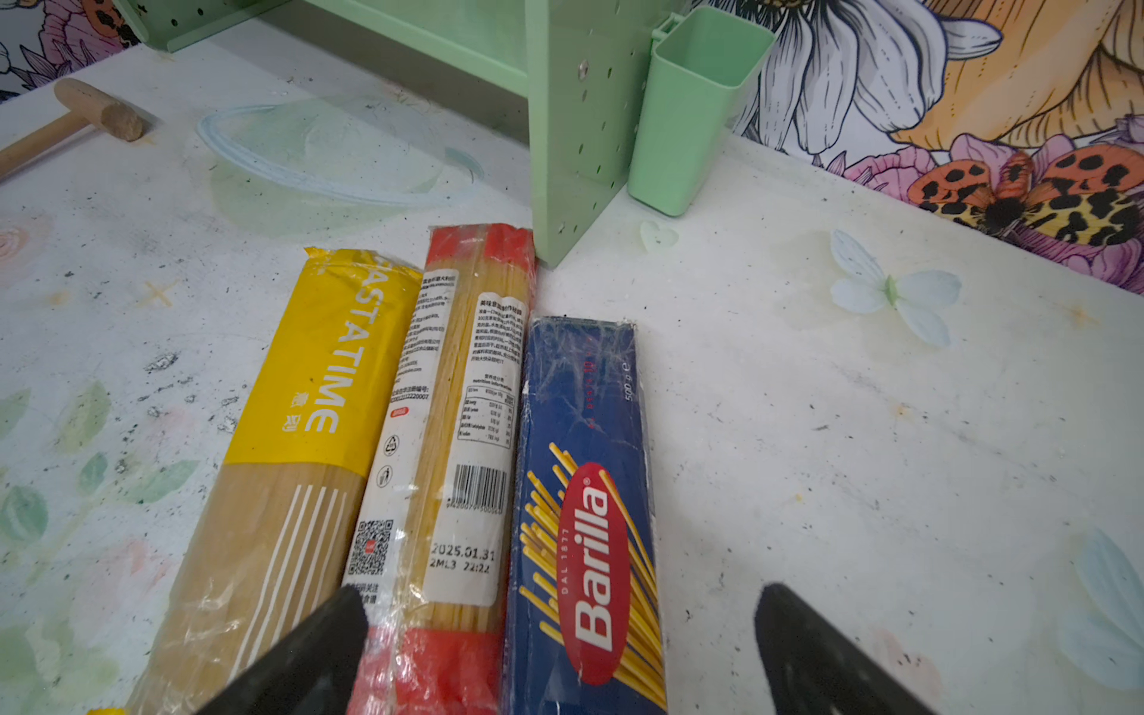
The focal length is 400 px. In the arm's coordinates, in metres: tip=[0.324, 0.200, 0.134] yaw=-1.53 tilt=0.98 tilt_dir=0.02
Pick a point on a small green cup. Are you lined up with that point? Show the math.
Small green cup: pixel (709, 48)
Going straight down, the gripper lands at: (550, 611)
Error right in the image ~ 0.119 m
Error up in the image ~ 0.347 m
Image right, in the arm's axes = (cos(yaw), sin(yaw)) = (cos(-1.53), sin(-1.53)) = (0.041, -0.999)
Image up, in the arm's axes = (-sin(yaw), cos(yaw)) = (0.999, 0.041)
Move = error right * image right + error up * image up = 0.119 * (0.041, -0.999) + 0.347 * (0.999, 0.041) = (0.352, -0.105) m
Goal = tip + move = (0.324, 0.200) + (0.352, -0.105) = (0.676, 0.095) m
Distance to move = sqrt(0.352**2 + (-0.105)**2) = 0.367 m
Lined up (within 0.02 m)? 0.367 >= 0.02, so no
